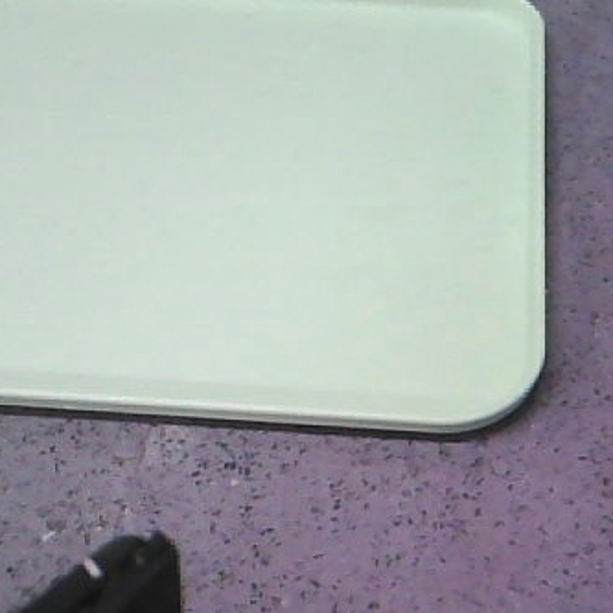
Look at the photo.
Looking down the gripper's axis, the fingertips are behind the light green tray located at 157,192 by 27.2cm.
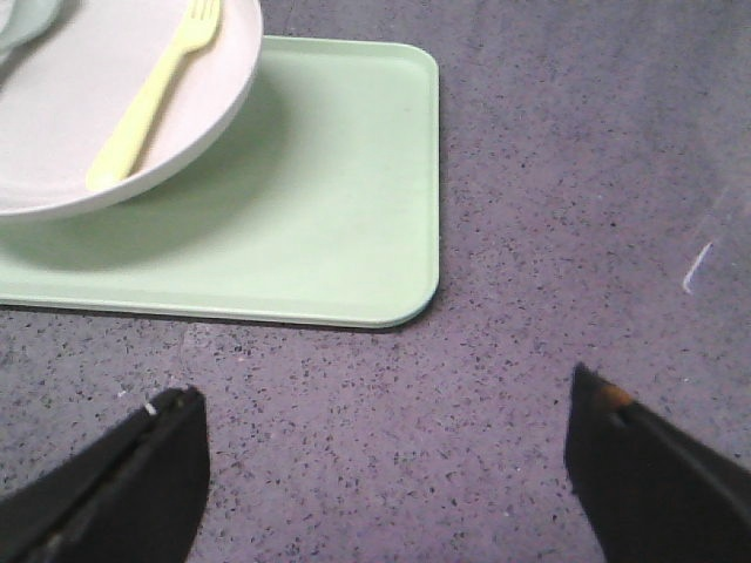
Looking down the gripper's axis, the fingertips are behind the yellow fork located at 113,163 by 22.6cm.
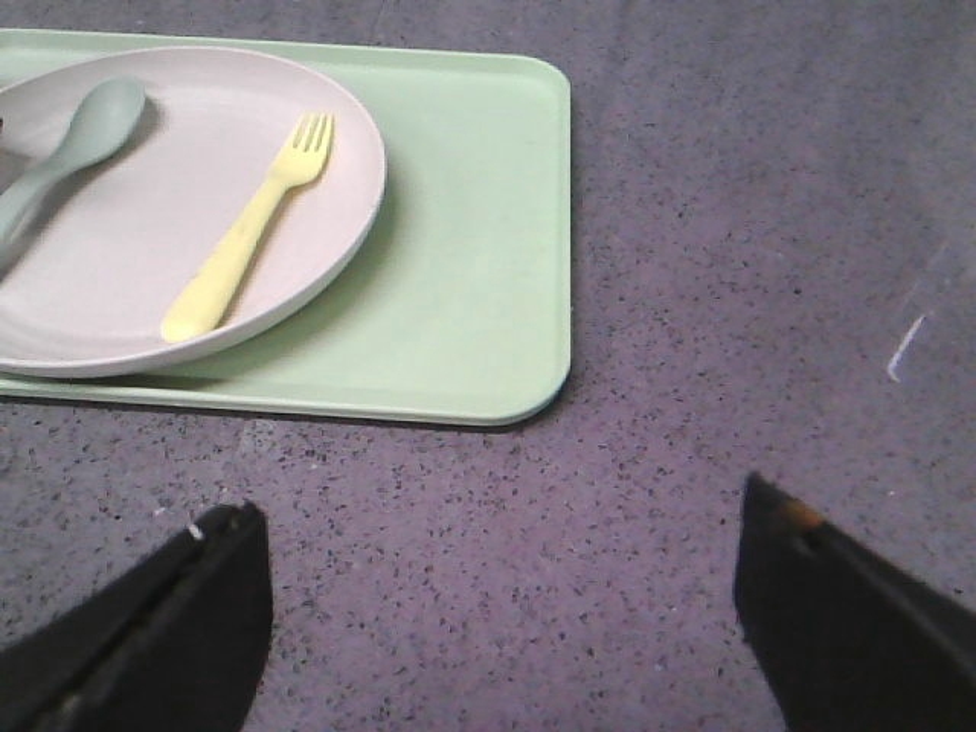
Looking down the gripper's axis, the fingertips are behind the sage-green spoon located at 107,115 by 33.9cm.
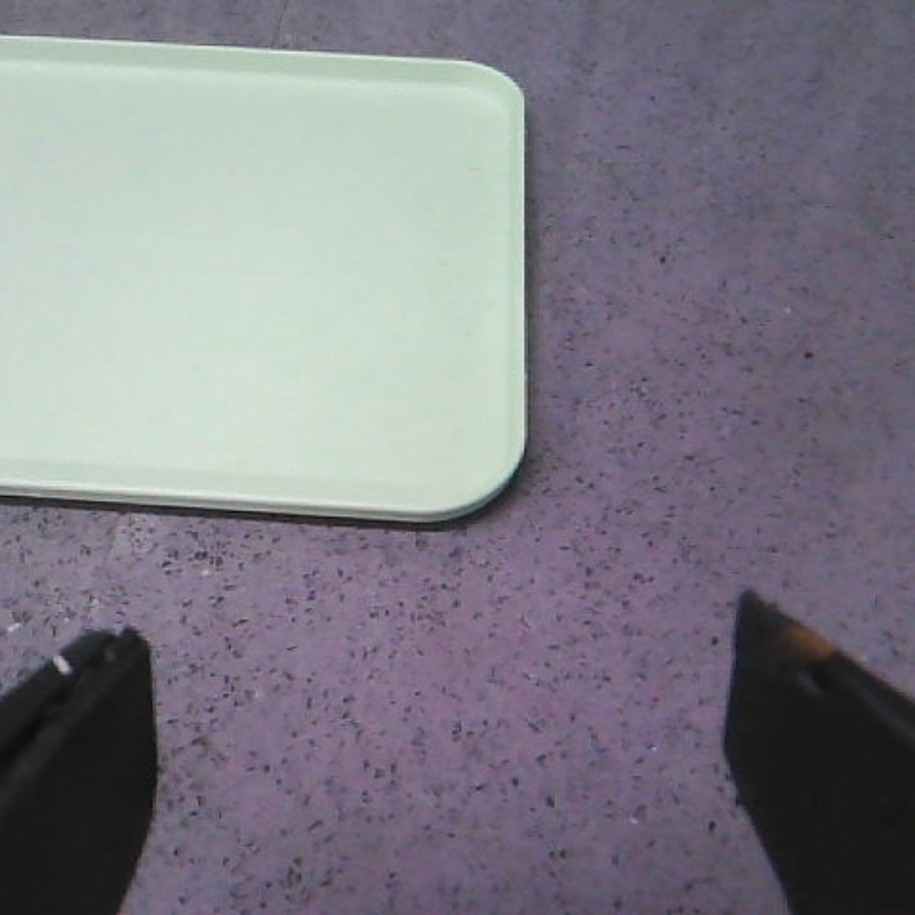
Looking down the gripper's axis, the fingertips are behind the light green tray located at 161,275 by 27.3cm.
